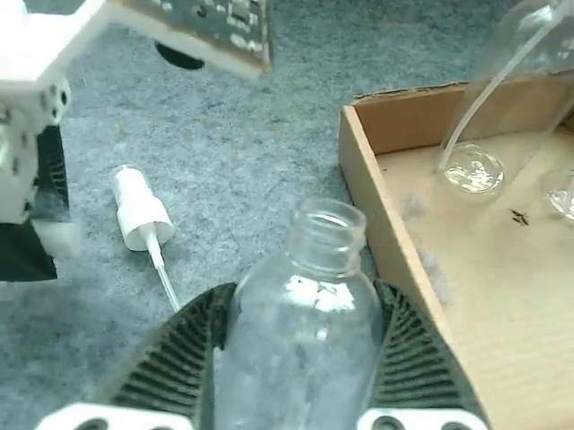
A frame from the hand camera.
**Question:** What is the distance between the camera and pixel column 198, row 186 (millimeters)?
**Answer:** roughly 219 millimeters

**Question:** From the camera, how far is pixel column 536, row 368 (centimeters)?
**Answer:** roughly 17 centimeters

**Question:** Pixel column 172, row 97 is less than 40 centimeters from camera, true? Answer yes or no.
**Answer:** yes

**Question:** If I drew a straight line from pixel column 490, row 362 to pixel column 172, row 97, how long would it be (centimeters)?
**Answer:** roughly 23 centimeters

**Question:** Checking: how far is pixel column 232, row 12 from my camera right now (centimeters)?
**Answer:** roughly 9 centimeters

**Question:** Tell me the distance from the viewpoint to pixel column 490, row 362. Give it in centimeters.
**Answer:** roughly 17 centimeters

